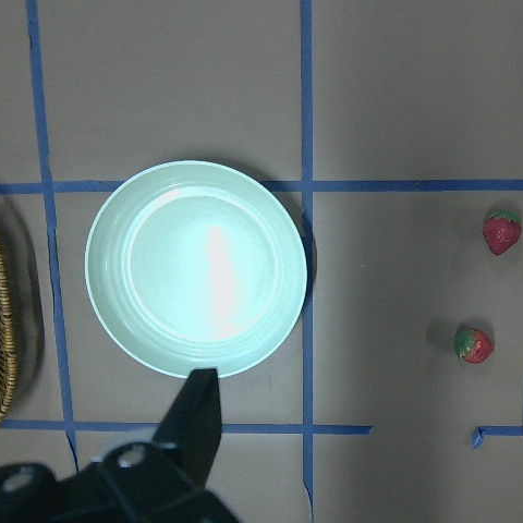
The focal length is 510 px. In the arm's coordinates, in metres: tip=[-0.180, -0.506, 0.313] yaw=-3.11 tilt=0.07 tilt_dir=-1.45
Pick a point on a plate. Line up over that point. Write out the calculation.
Plate: pixel (196, 264)
Going straight down, the gripper lands at: (357, 254)
Offset right in the picture ~ -0.148 m
Offset up in the picture ~ -0.006 m
Picture right, in the arm's axes = (cos(yaw), sin(yaw)) = (cos(-3.11), sin(-3.11)) = (-1.000, -0.032)
Picture up, in the arm's axes = (-sin(yaw), cos(yaw)) = (0.032, -1.000)
Move = offset right * picture right + offset up * picture up = -0.148 * (-1.000, -0.032) + (-0.006) * (0.032, -1.000) = (0.148, 0.011) m
Target = tip + move = (-0.180, -0.506) + (0.148, 0.011) = (-0.032, -0.495) m
Distance to move = sqrt(0.148**2 + 0.011**2) = 0.148 m
Lined up already (within 0.02 m)? 0.148 >= 0.02, so no
